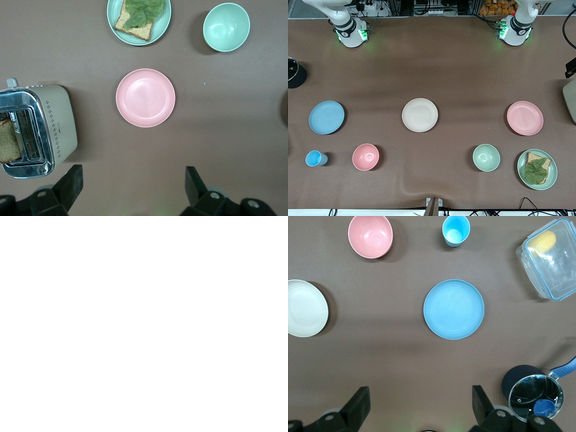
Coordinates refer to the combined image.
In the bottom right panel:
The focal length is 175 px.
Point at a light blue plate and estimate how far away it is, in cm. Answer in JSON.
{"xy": [453, 309], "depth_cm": 59.5}
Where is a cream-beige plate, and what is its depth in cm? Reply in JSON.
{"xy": [303, 308], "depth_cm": 60.3}
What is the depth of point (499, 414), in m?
0.103
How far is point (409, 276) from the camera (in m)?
0.586
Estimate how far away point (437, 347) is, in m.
0.624
